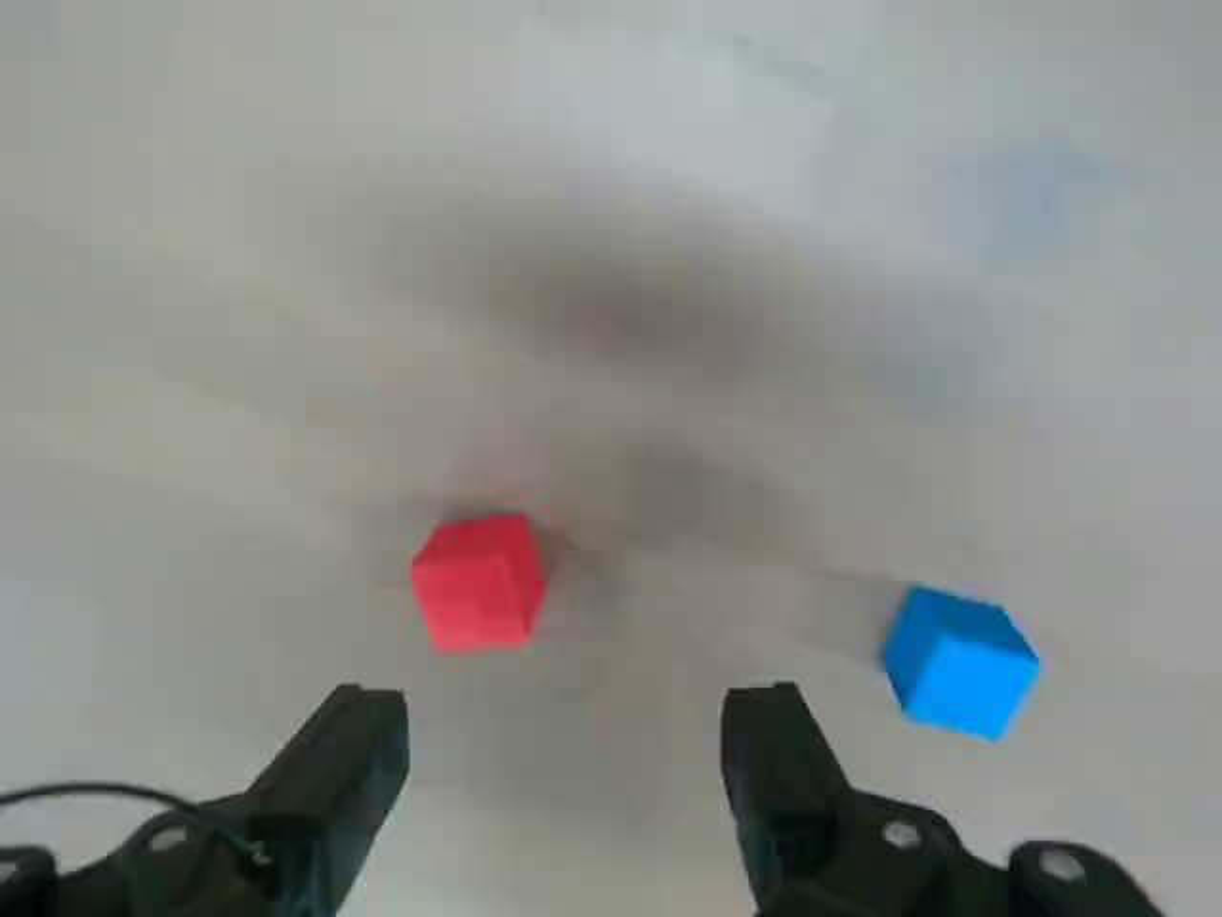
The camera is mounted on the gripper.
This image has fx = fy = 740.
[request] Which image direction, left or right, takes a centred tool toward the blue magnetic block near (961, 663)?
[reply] right
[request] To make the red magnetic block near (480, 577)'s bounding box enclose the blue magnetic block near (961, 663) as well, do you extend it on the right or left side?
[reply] right
